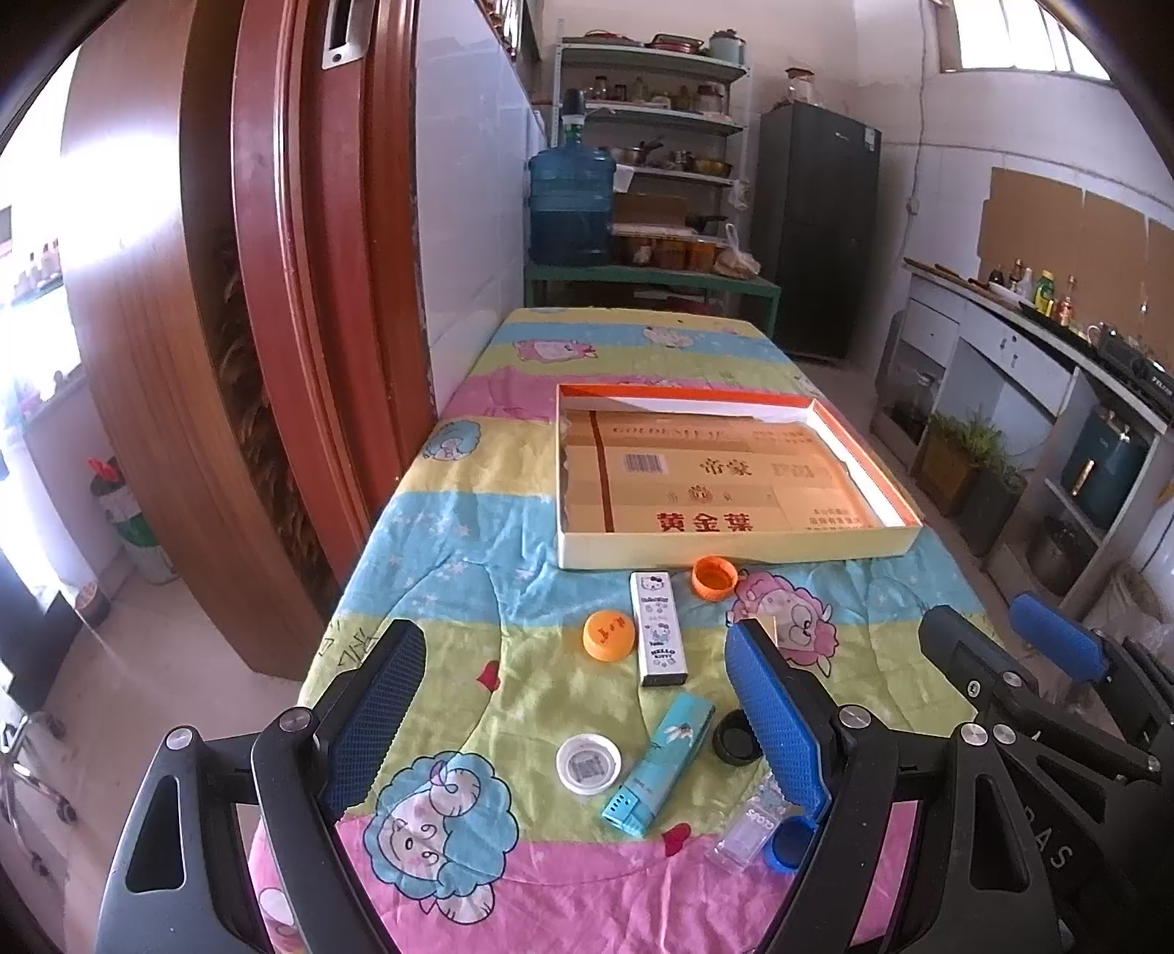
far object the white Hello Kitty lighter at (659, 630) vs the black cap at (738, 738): The white Hello Kitty lighter
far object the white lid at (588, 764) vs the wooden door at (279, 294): The wooden door
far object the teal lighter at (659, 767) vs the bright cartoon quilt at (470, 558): The bright cartoon quilt
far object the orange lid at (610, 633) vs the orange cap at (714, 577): The orange cap
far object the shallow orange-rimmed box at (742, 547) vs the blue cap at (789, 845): The shallow orange-rimmed box
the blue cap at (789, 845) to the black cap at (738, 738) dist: 66 millimetres
